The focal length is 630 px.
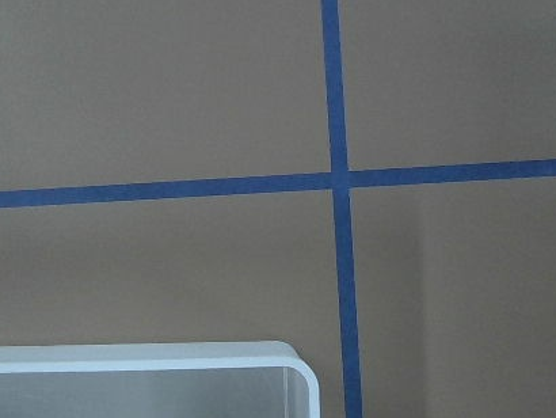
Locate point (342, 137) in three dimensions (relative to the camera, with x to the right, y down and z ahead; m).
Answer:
(0.038, -0.042, 0.373)

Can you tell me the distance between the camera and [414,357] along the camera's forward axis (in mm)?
365

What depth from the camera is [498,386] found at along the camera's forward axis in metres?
0.362

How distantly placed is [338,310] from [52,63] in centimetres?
22.7

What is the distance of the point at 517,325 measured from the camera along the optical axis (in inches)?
14.33

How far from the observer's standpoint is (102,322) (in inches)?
14.64

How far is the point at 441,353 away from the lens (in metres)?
0.364

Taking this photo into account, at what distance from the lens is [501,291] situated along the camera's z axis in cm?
36.5

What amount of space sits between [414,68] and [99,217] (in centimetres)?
20.6

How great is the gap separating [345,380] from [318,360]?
0.064ft

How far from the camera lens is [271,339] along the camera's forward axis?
36.8 centimetres

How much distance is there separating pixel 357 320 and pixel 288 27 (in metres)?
0.178

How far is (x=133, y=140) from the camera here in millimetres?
377

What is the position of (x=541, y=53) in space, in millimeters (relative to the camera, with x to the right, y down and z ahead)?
(154, -91, 372)

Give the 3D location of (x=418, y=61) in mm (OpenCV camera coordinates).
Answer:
(83, -87, 374)

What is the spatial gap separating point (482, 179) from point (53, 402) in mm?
283

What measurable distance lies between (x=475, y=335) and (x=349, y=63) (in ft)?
0.576

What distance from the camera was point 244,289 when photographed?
37.0 cm
